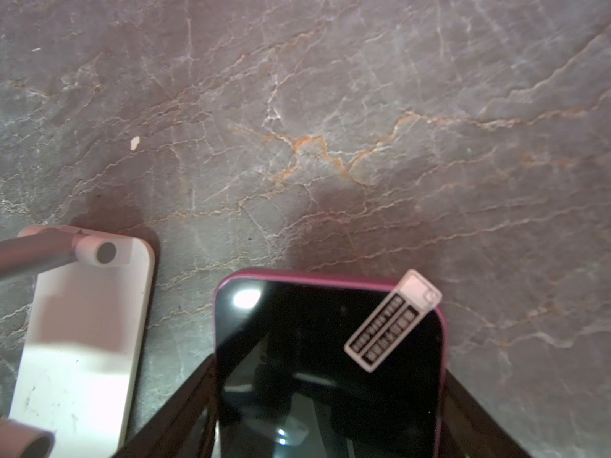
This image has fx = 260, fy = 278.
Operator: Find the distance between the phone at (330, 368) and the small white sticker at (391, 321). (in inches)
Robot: about 0.9 inches
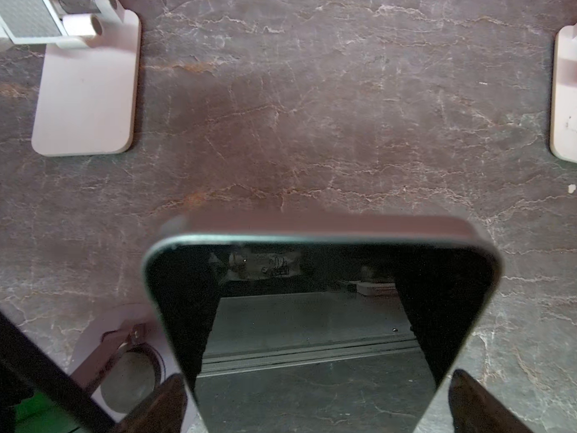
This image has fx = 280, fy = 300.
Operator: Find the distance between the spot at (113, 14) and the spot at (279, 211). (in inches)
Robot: about 7.2 inches
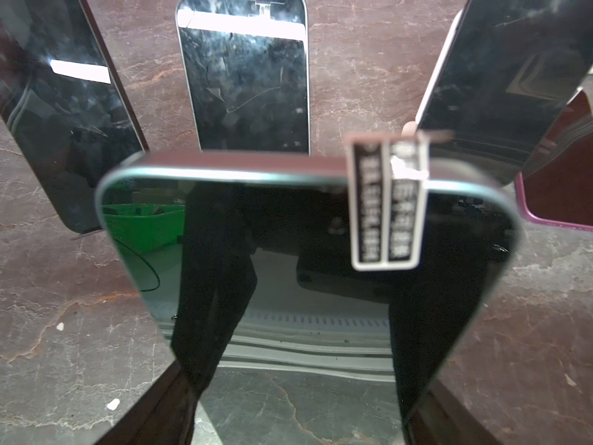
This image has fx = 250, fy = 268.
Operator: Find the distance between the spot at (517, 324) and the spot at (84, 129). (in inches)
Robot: about 12.7 inches
